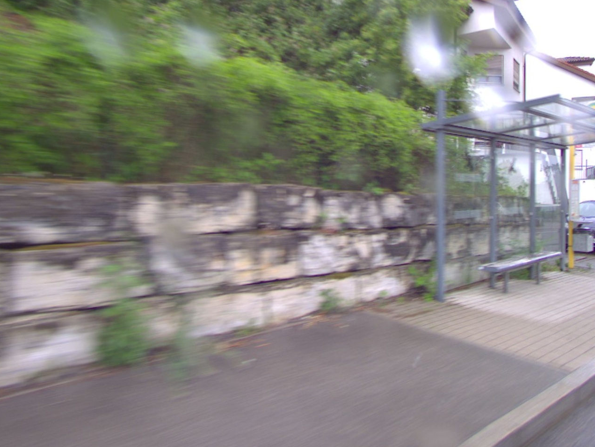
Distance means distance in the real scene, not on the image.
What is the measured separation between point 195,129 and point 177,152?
31 cm

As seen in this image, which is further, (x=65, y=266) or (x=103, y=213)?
(x=103, y=213)

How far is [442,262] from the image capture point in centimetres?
685

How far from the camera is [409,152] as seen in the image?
739 cm

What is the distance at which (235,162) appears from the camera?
5.26 m

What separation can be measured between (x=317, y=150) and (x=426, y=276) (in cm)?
233

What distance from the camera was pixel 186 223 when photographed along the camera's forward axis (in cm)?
441

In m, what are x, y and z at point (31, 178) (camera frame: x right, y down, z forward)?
(-2.36, -0.38, 4.15)

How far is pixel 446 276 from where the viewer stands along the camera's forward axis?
22.2 ft

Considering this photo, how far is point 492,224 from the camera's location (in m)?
8.26

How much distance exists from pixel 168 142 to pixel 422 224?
152 inches

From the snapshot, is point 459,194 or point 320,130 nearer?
point 320,130

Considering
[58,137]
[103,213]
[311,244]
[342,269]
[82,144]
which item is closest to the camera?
[103,213]

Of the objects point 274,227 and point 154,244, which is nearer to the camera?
point 154,244

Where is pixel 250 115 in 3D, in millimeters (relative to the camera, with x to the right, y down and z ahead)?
(-575, -1298, 5755)

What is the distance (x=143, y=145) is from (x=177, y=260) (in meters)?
1.27

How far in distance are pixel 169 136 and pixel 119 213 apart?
4.38ft

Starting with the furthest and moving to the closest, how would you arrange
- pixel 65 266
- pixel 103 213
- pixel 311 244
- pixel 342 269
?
pixel 342 269, pixel 311 244, pixel 103 213, pixel 65 266

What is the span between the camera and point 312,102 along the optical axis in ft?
19.3

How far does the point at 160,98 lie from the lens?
4.46 meters

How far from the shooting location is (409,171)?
7.38 metres

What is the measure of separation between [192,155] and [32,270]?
7.09 ft

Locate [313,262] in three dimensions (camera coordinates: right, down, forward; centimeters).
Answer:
(18, 43, 527)
